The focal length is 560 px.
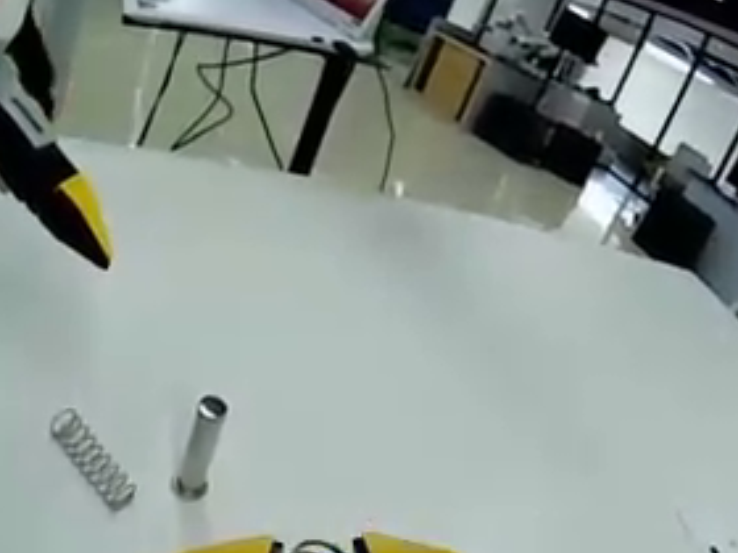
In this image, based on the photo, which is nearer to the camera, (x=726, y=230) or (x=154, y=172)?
(x=154, y=172)

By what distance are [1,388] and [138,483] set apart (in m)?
0.088

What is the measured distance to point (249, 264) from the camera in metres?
0.414

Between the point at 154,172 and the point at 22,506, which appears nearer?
the point at 22,506

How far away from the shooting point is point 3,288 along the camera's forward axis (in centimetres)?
28.7

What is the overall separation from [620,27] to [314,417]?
6296mm

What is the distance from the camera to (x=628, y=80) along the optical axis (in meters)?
5.224

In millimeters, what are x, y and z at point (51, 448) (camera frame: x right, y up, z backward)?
(-144, -79, -216)

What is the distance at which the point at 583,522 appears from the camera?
1.018 ft

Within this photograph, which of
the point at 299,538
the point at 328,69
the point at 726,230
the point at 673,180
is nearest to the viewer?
the point at 299,538

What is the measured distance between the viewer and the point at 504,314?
50.9 centimetres

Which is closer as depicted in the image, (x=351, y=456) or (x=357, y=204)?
(x=351, y=456)

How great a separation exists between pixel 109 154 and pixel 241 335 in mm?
274

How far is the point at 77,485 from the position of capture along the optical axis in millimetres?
208

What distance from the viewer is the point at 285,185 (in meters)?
0.570

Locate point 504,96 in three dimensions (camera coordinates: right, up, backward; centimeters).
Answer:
(118.8, 154.2, -452.8)

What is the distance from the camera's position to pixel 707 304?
0.887 meters

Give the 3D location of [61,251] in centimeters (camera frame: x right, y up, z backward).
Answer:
(-20.8, 1.9, -33.9)

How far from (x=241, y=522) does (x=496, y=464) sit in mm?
169

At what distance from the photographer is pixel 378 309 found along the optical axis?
43.0 centimetres

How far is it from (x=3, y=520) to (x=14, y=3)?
9.00 inches

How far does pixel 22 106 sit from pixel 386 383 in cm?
27.2

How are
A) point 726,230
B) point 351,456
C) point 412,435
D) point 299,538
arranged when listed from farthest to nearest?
point 726,230, point 412,435, point 351,456, point 299,538
